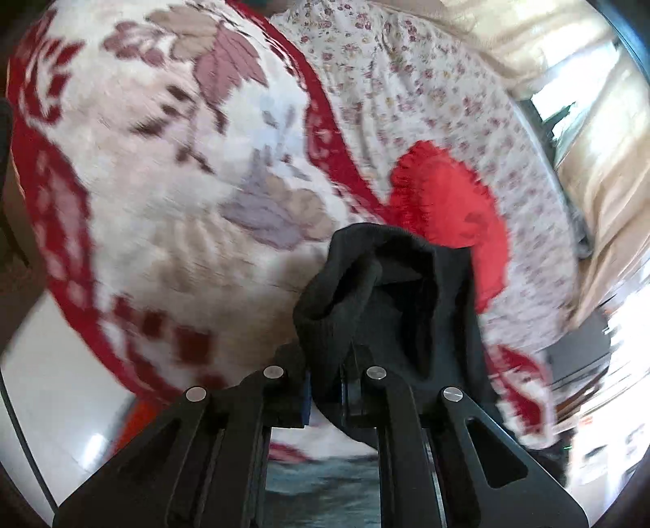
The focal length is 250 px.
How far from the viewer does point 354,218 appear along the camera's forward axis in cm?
32.8

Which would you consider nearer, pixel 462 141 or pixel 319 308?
pixel 319 308

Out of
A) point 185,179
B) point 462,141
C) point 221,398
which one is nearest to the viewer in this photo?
point 221,398

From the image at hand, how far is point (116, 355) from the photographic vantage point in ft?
0.39

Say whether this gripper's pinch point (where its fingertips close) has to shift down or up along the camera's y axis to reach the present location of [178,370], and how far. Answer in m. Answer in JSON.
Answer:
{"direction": "down", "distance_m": 0.036}

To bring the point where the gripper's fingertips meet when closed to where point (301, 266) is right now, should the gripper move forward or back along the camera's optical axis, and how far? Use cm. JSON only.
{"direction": "forward", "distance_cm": 8.5}

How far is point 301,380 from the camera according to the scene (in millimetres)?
77

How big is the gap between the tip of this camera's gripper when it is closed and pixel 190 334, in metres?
0.09

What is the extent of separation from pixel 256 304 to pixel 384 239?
0.10 meters

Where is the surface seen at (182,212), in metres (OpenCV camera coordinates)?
(-0.102, -0.039, 0.161)

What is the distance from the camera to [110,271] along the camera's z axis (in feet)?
0.38

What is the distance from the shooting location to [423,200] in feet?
1.48

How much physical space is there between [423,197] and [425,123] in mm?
277

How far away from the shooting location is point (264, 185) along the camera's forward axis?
0.25 meters

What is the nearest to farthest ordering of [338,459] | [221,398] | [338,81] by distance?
1. [221,398]
2. [338,459]
3. [338,81]

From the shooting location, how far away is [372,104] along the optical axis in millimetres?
497

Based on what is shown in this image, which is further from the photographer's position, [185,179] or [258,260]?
[258,260]

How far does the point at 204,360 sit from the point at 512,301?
36.44 inches

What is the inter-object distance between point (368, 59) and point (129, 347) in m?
0.72

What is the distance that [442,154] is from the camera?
538 mm

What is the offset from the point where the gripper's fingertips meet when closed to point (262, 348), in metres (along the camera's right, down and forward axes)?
(-0.041, 0.024, 0.036)

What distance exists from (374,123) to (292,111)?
0.31 m

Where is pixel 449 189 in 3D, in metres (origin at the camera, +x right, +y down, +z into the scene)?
(0.270, -0.161, 0.463)

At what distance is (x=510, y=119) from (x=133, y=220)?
879 millimetres

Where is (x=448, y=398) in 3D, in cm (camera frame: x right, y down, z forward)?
(3.8, 4.0, 6.1)

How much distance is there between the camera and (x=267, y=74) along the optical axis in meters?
0.22

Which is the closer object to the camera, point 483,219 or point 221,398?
point 221,398
